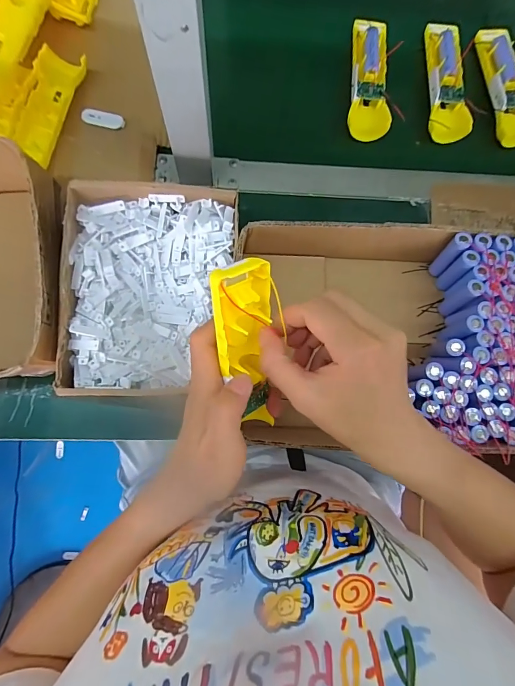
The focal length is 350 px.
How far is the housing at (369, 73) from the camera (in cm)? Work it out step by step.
Endpoints: (369, 20), (369, 142)
Physical span ~ 15.5 cm
Span in the image = 142 - 20 = 122 px
Distance = focal length * physical span / span in the image = 350 * 15.5 / 122 = 44.5 cm
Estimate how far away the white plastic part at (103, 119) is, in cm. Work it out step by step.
Endpoints: (80, 114), (125, 124)
Physical span ~ 5.5 cm
Span in the image = sqrt((125 - 80)**2 + (124 - 114)**2) = 46 px
Distance = focal length * physical span / span in the image = 350 * 5.5 / 46 = 41.8 cm
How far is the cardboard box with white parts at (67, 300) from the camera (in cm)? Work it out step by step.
Endpoints: (144, 181), (144, 396)
Physical span ~ 22.8 cm
Span in the image = 396 - 181 = 215 px
Distance = focal length * physical span / span in the image = 350 * 22.8 / 215 = 37.1 cm
